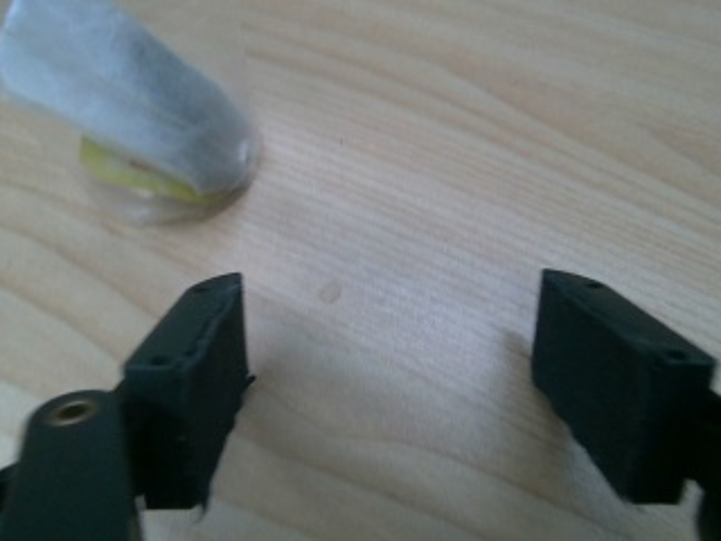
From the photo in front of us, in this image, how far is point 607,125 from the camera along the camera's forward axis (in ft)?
0.477

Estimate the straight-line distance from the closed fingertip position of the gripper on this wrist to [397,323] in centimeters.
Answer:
0.6

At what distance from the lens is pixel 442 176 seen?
0.137 metres

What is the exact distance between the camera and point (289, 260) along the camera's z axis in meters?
0.124

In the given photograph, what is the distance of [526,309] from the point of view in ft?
0.383

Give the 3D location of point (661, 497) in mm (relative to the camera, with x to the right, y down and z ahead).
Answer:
(42, 32, 70)

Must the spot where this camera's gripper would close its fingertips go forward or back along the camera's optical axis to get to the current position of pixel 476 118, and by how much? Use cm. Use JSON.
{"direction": "forward", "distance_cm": 3.4}

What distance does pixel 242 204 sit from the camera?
133 mm

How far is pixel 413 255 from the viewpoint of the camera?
0.408 ft

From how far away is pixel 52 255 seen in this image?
0.125 m

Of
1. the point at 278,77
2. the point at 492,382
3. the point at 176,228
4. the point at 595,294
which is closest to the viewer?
the point at 595,294

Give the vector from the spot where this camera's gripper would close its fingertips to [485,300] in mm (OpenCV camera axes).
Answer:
(24, -1, 6)

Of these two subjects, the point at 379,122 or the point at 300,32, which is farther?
the point at 300,32

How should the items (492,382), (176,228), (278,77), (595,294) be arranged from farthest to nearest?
(278,77)
(176,228)
(492,382)
(595,294)

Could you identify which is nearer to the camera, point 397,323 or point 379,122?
point 397,323

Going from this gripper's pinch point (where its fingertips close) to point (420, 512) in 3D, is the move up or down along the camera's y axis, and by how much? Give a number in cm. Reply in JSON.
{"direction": "down", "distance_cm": 3.9}

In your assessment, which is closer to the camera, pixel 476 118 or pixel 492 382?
pixel 492 382

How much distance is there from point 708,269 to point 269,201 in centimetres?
11.3

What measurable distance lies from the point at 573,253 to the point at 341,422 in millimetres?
71

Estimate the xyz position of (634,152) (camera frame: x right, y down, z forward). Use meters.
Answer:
(0.078, -0.034, 0.140)

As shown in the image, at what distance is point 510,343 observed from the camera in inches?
4.45

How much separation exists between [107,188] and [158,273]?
0.083ft

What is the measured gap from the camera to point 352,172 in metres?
0.137

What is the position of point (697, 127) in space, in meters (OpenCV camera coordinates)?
(0.098, -0.042, 0.144)

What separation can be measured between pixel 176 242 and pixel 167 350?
0.215 ft

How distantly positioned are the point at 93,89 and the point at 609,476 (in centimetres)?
11.6

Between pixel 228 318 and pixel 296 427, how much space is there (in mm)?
34
